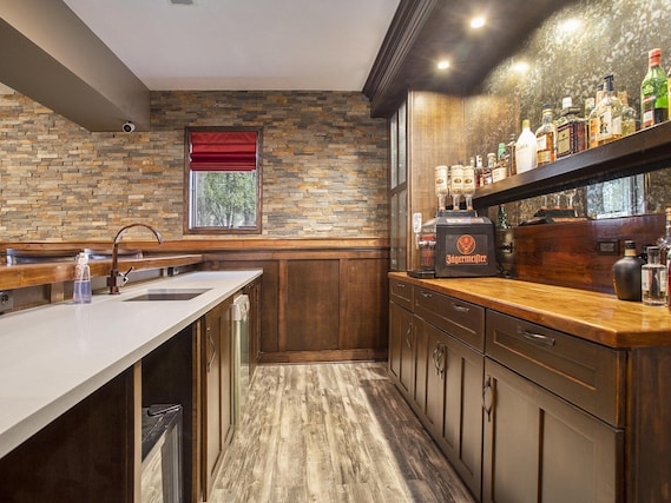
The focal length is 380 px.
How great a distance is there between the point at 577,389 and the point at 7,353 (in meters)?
1.37

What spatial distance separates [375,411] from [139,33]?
3.44 m

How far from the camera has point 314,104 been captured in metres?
4.12

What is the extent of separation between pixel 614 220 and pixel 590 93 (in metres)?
0.69

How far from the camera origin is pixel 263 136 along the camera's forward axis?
407 centimetres

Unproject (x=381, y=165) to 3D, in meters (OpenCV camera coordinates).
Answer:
(0.50, -0.95, 4.18)

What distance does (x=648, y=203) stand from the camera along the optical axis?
1549 mm

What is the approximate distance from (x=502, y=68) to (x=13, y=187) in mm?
4868

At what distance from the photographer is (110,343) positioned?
849mm

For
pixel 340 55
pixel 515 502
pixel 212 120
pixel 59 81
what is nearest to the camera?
pixel 515 502

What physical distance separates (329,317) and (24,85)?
3.30m

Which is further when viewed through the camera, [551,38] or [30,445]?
[551,38]

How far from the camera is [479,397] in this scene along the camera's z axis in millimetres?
1564

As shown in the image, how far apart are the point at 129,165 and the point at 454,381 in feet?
12.8

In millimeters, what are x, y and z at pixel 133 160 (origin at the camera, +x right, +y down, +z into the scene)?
(-2196, -986, 4006)

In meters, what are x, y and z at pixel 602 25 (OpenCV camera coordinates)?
(1.25, -1.07, 1.84)

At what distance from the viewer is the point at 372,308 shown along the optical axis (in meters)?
3.94

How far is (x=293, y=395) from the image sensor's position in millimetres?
2910

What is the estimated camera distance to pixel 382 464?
77.4 inches

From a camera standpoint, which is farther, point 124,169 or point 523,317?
point 124,169

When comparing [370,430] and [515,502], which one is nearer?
[515,502]

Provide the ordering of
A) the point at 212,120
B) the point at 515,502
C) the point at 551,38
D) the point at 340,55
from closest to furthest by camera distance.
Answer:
the point at 515,502, the point at 551,38, the point at 340,55, the point at 212,120

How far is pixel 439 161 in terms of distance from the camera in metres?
3.21
